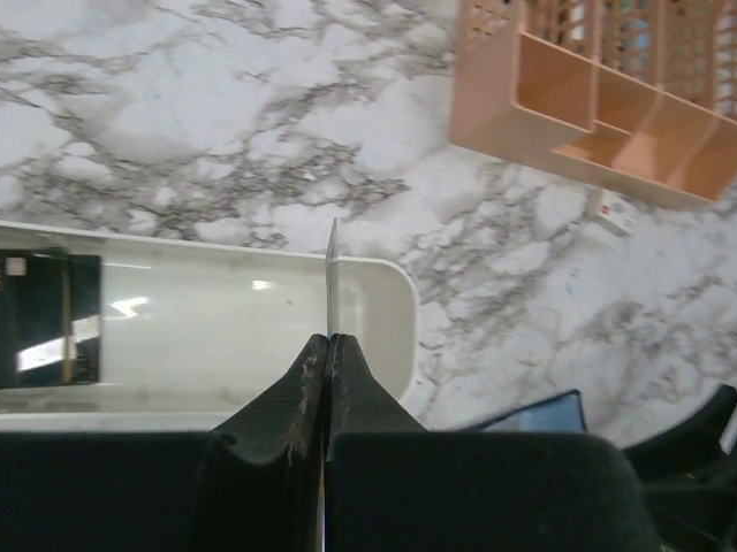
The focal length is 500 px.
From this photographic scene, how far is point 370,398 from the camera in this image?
0.093m

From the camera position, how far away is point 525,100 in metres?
0.474

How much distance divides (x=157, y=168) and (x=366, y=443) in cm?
36.4

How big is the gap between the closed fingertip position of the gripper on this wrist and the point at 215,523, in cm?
11.4

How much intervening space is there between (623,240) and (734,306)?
0.200m

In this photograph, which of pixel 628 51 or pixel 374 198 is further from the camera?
pixel 628 51

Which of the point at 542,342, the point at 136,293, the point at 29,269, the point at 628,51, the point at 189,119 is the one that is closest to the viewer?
the point at 29,269

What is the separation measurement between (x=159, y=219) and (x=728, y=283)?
64.5 cm

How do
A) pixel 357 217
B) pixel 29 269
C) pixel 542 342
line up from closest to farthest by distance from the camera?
pixel 29 269 → pixel 357 217 → pixel 542 342

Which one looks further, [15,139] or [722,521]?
[722,521]

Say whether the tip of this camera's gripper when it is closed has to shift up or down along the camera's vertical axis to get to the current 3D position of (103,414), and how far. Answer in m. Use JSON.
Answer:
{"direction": "down", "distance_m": 0.070}

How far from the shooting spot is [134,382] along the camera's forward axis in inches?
13.21

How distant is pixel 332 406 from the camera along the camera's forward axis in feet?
0.298

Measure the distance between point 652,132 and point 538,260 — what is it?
7.46 inches

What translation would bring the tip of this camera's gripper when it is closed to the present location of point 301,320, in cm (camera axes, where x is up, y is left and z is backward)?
(-1.4, 4.2, -23.7)

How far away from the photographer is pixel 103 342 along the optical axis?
0.328 m

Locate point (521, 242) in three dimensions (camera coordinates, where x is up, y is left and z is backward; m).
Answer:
(0.033, -0.147, -0.484)

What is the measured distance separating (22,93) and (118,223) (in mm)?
102

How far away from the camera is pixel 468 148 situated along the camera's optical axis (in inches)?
18.38

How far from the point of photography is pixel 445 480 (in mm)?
32

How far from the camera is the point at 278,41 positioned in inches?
15.69

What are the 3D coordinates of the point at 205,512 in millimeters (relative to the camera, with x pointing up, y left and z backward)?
(-16, 11, -32)

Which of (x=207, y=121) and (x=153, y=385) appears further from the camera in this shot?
(x=207, y=121)

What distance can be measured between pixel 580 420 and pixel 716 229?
316mm

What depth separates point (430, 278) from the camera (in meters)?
0.439

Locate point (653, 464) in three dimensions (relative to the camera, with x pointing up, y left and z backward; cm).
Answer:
(-14.9, -22.6, -39.5)

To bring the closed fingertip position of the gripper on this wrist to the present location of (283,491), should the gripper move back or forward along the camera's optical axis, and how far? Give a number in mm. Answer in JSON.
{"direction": "back", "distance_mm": 100}
